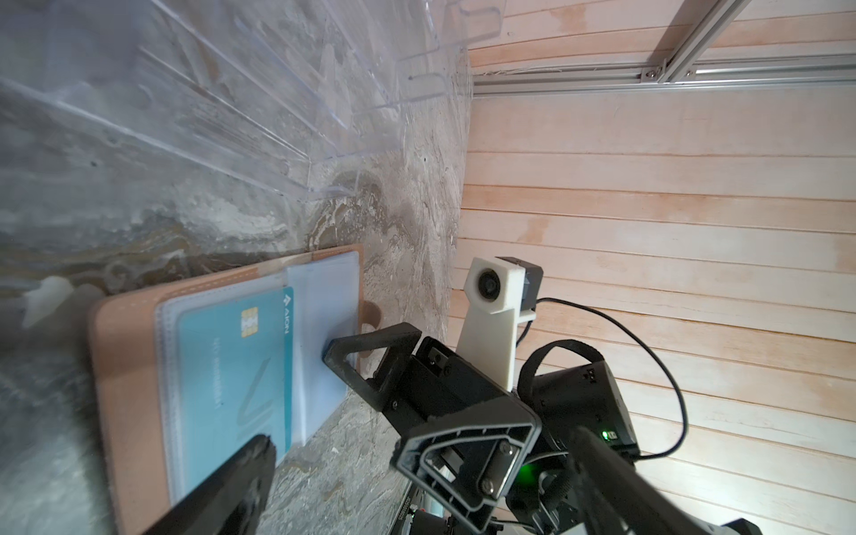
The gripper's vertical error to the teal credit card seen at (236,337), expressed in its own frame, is 10 mm up.
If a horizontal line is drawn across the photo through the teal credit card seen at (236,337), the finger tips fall below it.
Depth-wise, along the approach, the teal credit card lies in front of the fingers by 37 mm.
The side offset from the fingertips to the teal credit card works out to 76 mm left.
